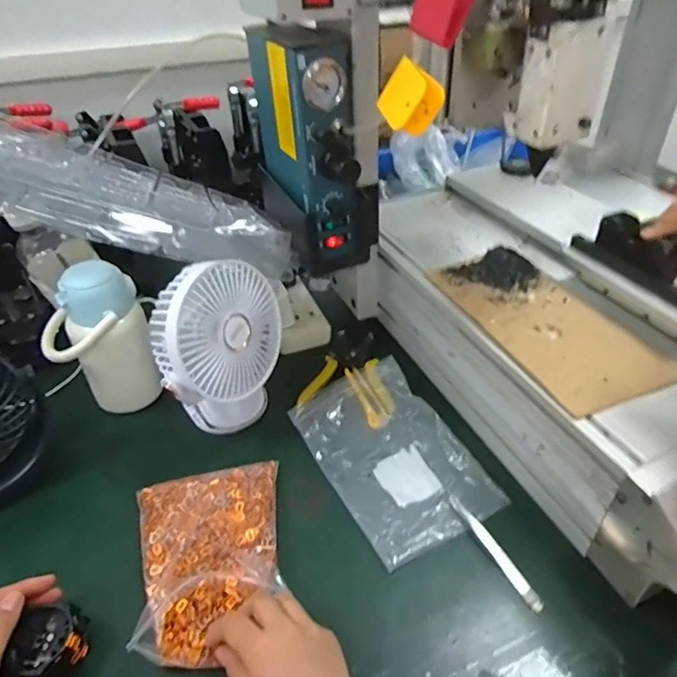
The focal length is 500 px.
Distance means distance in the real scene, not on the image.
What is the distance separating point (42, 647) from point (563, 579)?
0.434 m

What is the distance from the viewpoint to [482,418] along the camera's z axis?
52.1 cm

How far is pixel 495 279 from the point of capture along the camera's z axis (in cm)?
55.6

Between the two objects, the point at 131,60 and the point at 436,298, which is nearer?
the point at 436,298

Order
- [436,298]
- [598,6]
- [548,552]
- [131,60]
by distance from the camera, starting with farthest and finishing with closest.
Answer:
[131,60] → [436,298] → [548,552] → [598,6]

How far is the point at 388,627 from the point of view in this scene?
0.420 m

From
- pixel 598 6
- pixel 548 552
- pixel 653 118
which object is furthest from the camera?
pixel 653 118

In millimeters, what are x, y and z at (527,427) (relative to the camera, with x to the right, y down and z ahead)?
(175, 82, 464)

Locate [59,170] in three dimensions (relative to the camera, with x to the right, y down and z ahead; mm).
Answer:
(-298, -180, 537)

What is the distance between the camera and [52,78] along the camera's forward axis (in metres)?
0.887

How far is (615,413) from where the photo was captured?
409 millimetres

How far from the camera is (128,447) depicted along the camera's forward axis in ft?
1.953

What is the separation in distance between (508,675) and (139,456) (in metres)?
0.430

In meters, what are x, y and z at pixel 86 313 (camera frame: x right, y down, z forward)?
(-0.269, -0.026, 0.537)

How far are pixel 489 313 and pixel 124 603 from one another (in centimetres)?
43.1

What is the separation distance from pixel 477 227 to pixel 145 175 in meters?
0.471

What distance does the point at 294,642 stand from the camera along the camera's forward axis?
1.182 ft

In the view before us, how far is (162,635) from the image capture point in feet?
1.347

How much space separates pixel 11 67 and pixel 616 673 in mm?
1158

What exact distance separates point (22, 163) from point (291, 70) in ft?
0.925

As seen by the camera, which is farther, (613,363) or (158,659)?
(613,363)

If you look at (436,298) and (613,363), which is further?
(436,298)

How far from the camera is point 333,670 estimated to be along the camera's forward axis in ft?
1.153
